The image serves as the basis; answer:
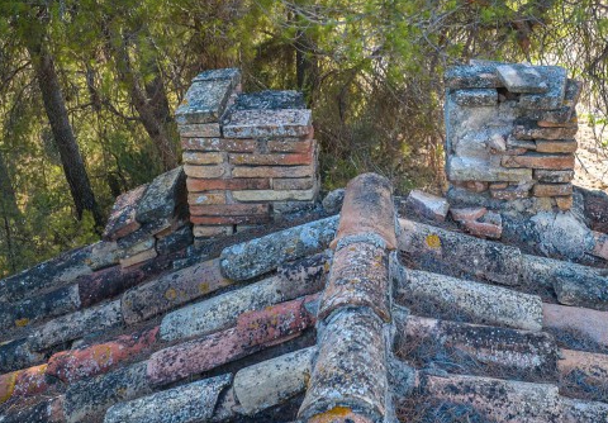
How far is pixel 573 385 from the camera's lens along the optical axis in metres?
3.13

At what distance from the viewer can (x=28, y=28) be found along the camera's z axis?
7990 millimetres

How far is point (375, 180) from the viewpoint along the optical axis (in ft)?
14.5

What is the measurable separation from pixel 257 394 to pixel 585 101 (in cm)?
601

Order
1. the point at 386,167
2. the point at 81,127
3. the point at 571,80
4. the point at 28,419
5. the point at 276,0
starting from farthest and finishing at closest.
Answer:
the point at 81,127 → the point at 386,167 → the point at 276,0 → the point at 571,80 → the point at 28,419

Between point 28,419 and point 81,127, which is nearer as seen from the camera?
point 28,419

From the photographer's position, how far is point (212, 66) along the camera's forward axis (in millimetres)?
9895

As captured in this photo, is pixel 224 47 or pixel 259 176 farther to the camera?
pixel 224 47

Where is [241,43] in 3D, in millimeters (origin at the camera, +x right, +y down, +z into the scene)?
(-707, -1919, 9431)

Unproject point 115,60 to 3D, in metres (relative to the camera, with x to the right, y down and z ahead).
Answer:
(-1.99, -1.60, 8.86)

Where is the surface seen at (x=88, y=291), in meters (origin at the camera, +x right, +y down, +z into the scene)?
(-1.26, 0.48, 4.84)

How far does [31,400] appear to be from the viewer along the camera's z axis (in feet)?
13.0

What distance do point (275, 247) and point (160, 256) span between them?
1.03 m

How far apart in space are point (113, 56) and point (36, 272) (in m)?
4.18

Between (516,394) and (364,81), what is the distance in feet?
26.3

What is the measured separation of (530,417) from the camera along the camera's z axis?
2.84m

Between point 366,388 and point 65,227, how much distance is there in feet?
29.7

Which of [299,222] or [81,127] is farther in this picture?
[81,127]

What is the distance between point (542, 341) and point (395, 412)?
815 mm

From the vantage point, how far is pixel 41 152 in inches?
486

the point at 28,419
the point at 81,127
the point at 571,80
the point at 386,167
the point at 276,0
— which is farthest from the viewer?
the point at 81,127

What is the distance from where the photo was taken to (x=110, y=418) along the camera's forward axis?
318cm

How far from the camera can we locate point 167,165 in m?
9.83
